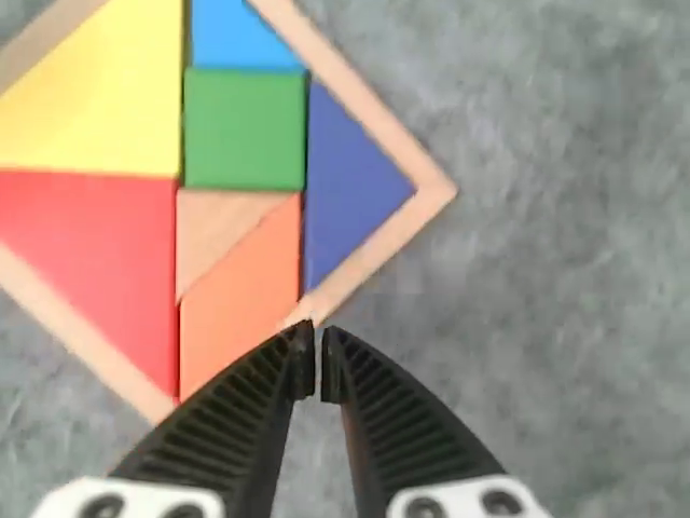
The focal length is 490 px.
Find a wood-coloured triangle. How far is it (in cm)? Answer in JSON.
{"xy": [217, 221], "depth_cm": 14.9}
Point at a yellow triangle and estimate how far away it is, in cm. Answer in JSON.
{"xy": [101, 101], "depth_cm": 14.8}
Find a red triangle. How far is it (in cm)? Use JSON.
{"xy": [86, 253], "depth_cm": 14.6}
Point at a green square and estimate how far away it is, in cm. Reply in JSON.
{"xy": [244, 126], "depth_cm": 14.8}
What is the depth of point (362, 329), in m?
0.17
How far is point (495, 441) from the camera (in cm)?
17.5
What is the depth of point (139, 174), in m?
0.15
